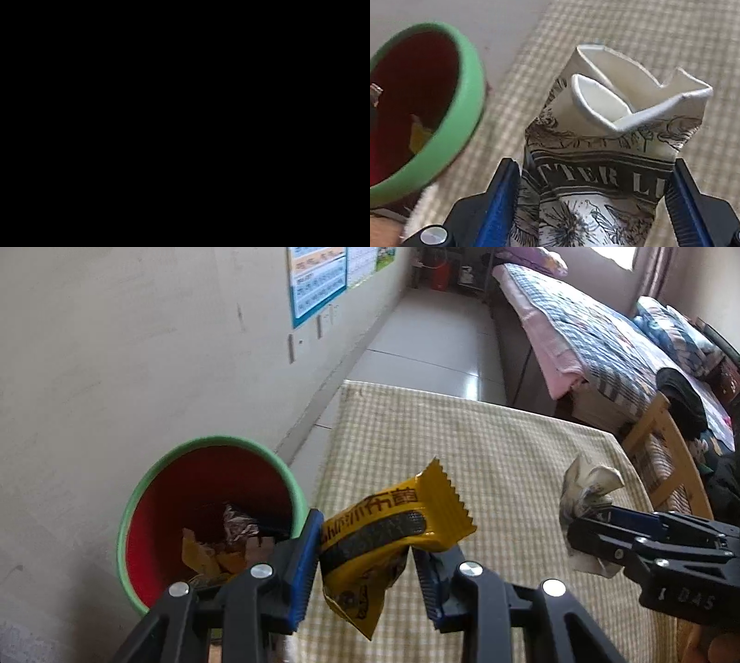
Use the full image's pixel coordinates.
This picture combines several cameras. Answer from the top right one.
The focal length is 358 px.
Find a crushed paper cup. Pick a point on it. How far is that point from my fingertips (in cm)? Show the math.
Where the fingertips would meet: pixel (594, 179), depth ≈ 12.9 cm
Crushed paper cup: pixel (608, 172), depth ≈ 10.8 cm
Ahead = object depth − fingertip depth = 10.8 − 12.9 = -2.1 cm
Right of the fingertips ≈ 0.4 cm
Down from the fingertips ≈ -0.8 cm
Total distance = √(ahead² + right² + down²) = √((-2.1)² + 0.4² + (-0.8)²) = 2.3 cm
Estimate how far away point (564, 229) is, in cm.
10.4
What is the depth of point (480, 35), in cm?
69.8
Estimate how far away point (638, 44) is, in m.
0.34
